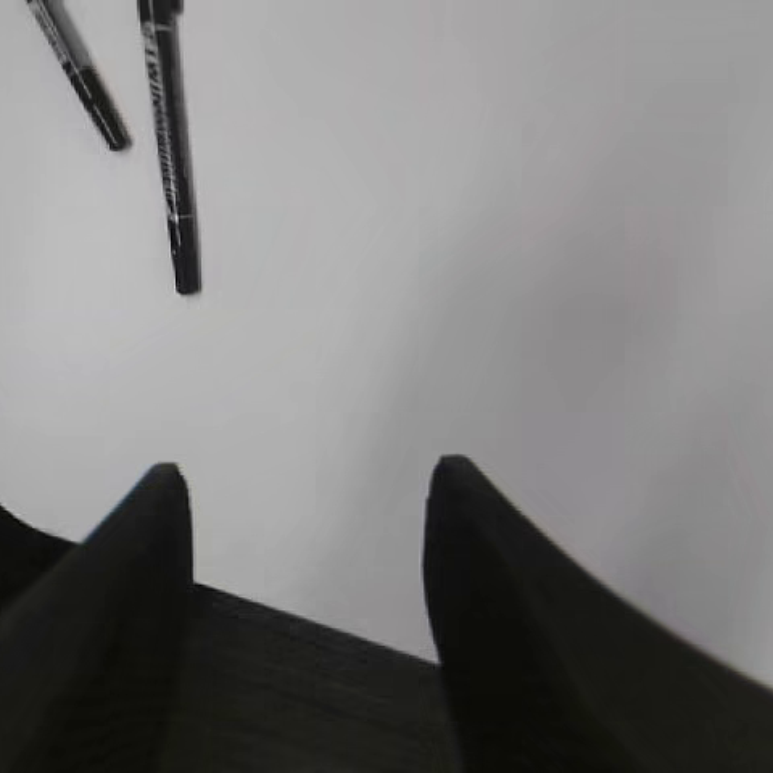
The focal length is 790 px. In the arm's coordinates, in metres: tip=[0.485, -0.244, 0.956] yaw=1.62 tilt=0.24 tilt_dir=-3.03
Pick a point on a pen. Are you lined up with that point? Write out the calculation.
Pen: pixel (74, 60)
Going straight down, the gripper lands at: (310, 339)
Error right in the picture ≈ -0.078 m
Error up in the picture ≈ 0.096 m
Picture right, in the arm's axes = (cos(yaw), sin(yaw)) = (cos(1.62), sin(1.62)) = (-0.049, 0.999)
Picture up, in the arm's axes = (-sin(yaw), cos(yaw)) = (-0.999, -0.049)
Move = error right × picture right + error up × picture up = -0.078 × (-0.049, 0.999) + 0.096 × (-0.999, -0.049) = (-0.092, -0.083) m
Target = tip + move = (0.485, -0.244) + (-0.092, -0.083) = (0.393, -0.327) m
Length of the move = √((-0.092)² + (-0.083)²) = 0.124 m
Lined up (within 0.02 m)? 0.124 ≥ 0.02, so no
